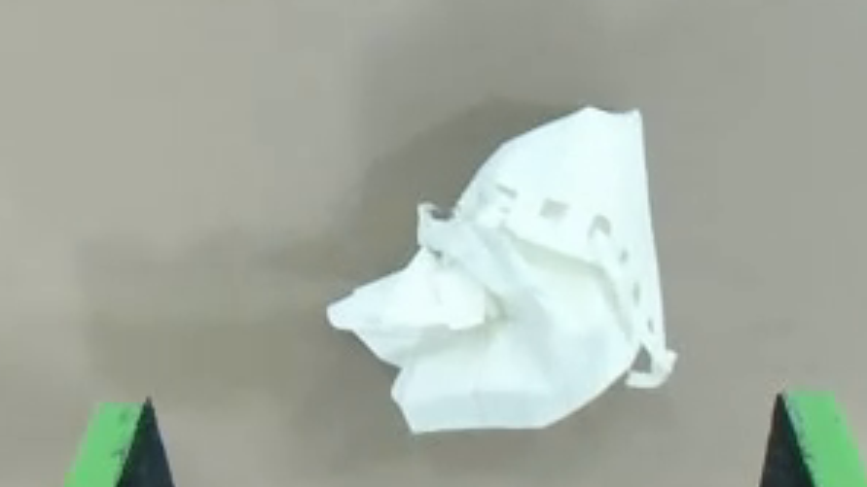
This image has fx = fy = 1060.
the paper @ (521, 310) width, estimated (centimetres) = 5
